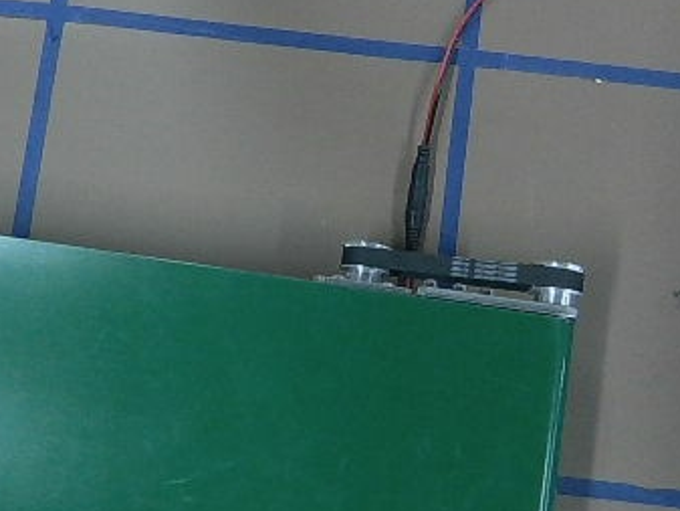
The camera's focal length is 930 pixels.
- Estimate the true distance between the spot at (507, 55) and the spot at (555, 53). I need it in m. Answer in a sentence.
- The actual distance between the spot at (507, 55) and the spot at (555, 53) is close to 0.028 m.
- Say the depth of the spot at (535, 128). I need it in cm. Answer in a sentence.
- The spot at (535, 128) has a depth from the camera of 54.0 cm.
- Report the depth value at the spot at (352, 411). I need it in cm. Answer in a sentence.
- Seen from the camera, the spot at (352, 411) lies at a depth of 44.2 cm.
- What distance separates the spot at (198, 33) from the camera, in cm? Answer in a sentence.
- The camera is separated from the spot at (198, 33) by 54.3 cm.
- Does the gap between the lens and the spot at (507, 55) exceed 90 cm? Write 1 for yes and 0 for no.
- 0
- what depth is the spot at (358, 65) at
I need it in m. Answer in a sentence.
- In camera coordinates, the spot at (358, 65) has a depth of 0.542 m.
